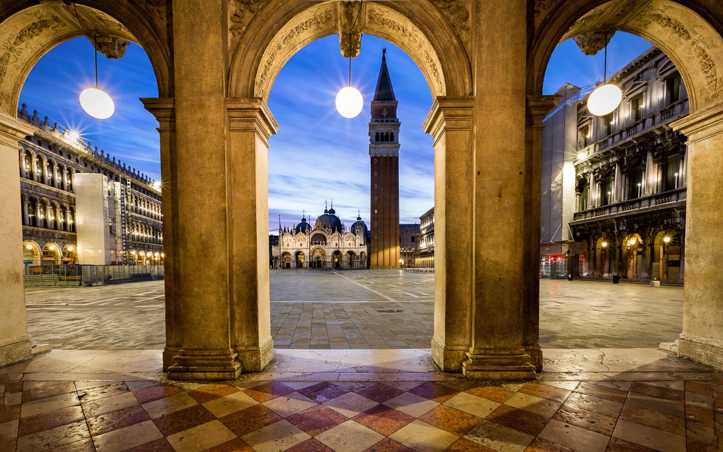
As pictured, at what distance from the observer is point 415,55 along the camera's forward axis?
4.60 meters

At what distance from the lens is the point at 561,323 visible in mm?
7629

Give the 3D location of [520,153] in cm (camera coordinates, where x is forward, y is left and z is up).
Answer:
(375, -203, 92)

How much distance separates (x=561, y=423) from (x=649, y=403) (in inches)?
47.7

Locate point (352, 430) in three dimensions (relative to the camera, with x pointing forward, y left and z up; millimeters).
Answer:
(2652, 79, -1844)

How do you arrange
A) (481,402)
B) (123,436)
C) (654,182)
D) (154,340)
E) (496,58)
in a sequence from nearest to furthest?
(123,436), (481,402), (496,58), (154,340), (654,182)

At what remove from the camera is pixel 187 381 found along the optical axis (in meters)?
3.66

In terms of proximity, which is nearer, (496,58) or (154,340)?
(496,58)

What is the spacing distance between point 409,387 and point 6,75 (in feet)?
23.7

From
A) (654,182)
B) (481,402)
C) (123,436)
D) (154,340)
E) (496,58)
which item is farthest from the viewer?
(654,182)

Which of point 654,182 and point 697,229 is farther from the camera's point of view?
point 654,182

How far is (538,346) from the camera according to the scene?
12.9ft

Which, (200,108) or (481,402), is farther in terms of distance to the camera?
(200,108)

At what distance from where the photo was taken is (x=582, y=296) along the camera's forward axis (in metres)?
13.1

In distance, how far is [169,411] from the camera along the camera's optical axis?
2.97 metres

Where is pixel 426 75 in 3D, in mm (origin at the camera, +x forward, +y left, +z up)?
(4656, -1034, 2379)

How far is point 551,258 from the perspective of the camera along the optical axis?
25.9 meters

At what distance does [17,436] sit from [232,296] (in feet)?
6.85

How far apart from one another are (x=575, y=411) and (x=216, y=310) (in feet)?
13.7

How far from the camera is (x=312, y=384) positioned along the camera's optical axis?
11.6 ft

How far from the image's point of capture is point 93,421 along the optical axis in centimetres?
282

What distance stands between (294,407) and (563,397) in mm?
2943

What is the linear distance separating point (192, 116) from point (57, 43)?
3096 millimetres
